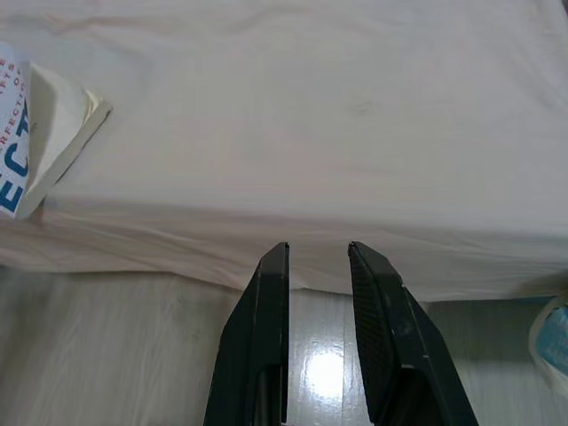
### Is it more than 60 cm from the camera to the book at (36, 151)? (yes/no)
No.

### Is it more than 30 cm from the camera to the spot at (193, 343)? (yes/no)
Yes.

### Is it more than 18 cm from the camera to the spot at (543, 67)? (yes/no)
Yes.

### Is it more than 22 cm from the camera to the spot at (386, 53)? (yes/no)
Yes.

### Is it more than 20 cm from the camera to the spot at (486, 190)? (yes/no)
Yes.

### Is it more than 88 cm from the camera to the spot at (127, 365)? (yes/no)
No.

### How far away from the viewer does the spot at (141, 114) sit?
About 39.1 cm.

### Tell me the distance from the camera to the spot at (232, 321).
About 7.7 cm.

